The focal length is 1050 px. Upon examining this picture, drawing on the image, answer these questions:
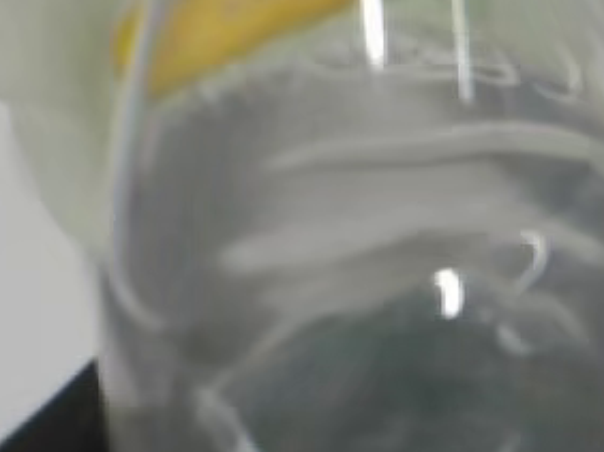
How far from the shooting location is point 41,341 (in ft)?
1.12

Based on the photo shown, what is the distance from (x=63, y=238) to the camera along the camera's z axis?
1.172 feet

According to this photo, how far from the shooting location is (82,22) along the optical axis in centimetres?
36.3

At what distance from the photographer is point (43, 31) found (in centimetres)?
34.7

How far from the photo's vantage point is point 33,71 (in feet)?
1.10

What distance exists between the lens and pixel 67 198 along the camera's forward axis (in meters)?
0.32

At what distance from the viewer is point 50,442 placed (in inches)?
3.77
